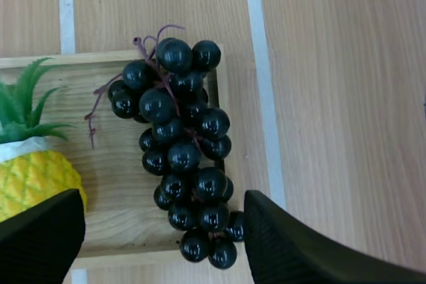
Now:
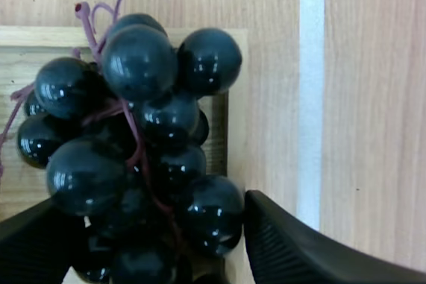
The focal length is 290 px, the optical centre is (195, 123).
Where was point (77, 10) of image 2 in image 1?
[135, 41]
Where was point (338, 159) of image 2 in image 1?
[285, 115]
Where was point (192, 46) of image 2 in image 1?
[198, 48]
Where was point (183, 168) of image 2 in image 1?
[197, 109]
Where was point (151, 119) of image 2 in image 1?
[181, 83]
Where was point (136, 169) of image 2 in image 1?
[174, 112]
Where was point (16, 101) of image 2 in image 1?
[97, 94]
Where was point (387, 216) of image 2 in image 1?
[320, 147]
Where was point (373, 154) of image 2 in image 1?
[305, 111]
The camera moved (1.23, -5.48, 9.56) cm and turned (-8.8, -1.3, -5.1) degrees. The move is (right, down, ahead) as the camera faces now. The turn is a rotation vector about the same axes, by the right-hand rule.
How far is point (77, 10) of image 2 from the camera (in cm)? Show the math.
Same point in image 1: (135, 41)
Lens distortion: small
With the camera's turn undone = (135, 41) rotated by (8.8, 1.3, 5.1) degrees = (148, -14)
Disparity in x = 148 - 77 = 71 px
Pixels from centre = 148 - 195 = -47 px
Depth = (focal length * move right - pixels from centre * move ahead) / disparity = (290 * 1.23 - (-47) * 9.56) / 71 = (356.7 - (-449.32)) / 71 = 806.02 / 71 = 11.4 cm
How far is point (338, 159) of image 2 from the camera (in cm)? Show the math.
Same point in image 1: (285, 115)
Lens distortion: small
With the camera's turn undone = (285, 115) rotated by (8.8, 1.3, 5.1) degrees = (296, 78)
Disparity in y = 78 - 159 = -81 px
Pixels from centre = 78 - 123 = -45 px
Depth = (focal length * move down - pixels from centre * move ahead) / disparity = (290 * (-5.48) - (-45) * 9.56) / (-81) = (-1589.2 - (-430.2)) / (-81) = -1159 / (-81) = 14.3 cm
